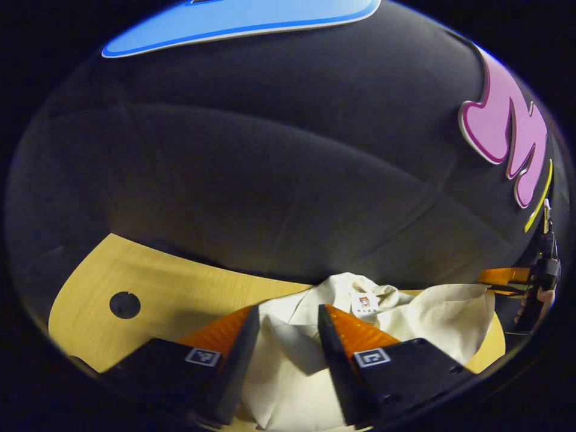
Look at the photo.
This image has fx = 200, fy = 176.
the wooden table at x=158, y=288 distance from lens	22.8 centimeters
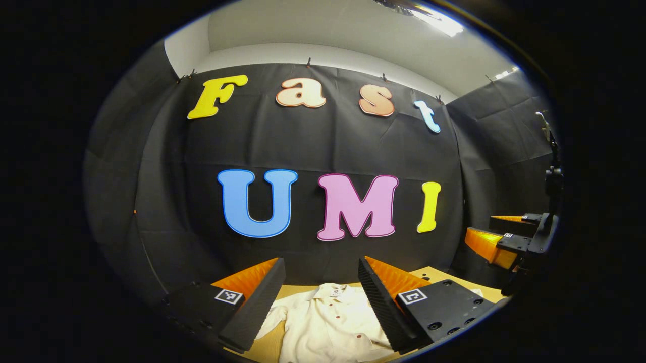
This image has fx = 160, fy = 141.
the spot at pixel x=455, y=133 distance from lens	75.0 centimeters
